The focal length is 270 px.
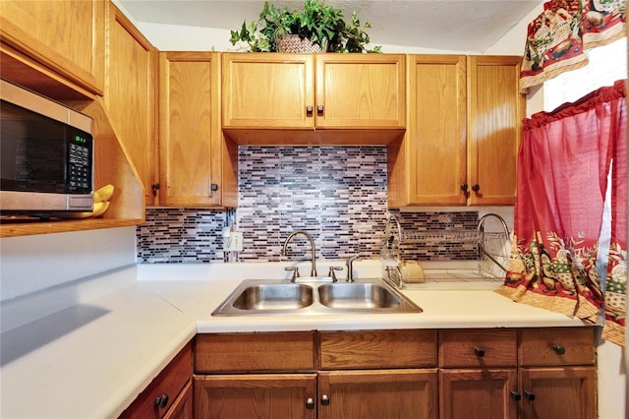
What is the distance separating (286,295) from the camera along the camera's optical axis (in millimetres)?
1520

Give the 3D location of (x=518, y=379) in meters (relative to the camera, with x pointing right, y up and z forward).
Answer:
(0.81, -0.67, 1.05)

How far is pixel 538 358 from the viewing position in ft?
3.44

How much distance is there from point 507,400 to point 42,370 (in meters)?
1.54

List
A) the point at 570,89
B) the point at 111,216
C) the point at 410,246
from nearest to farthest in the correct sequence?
1. the point at 111,216
2. the point at 570,89
3. the point at 410,246

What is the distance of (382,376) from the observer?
3.40ft

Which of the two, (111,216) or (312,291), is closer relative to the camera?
(111,216)

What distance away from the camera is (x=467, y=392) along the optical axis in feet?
3.43

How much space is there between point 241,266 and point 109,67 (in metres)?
1.12

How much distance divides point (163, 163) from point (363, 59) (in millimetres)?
1148

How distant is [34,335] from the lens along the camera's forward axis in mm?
880

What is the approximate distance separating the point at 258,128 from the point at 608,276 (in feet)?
5.15

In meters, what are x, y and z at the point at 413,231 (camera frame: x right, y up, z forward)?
(0.63, -0.14, 1.70)

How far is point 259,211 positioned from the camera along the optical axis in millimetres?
1673

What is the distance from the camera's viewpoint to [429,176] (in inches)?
55.0

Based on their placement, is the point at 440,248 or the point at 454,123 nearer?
the point at 454,123

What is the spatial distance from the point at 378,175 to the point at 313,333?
1.05m

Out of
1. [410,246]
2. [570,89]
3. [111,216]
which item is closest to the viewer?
[111,216]

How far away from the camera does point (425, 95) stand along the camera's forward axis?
4.55 feet

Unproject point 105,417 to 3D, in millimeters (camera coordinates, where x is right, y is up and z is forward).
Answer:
(-439, -437, 558)

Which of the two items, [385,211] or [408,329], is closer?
[408,329]

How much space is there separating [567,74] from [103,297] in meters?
2.42

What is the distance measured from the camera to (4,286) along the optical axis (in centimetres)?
93
